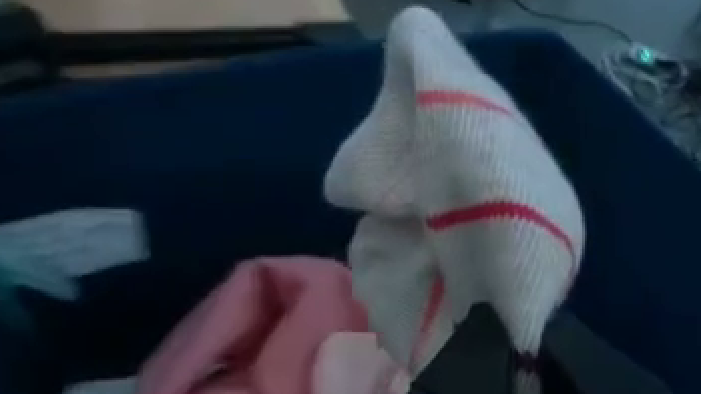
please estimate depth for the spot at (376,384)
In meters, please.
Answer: 0.212
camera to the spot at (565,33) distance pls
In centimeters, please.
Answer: 220.1
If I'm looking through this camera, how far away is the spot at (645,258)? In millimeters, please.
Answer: 282
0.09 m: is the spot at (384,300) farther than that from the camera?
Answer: Yes.
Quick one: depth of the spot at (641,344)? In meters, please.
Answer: 0.288
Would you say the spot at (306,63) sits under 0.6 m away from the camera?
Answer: Yes.
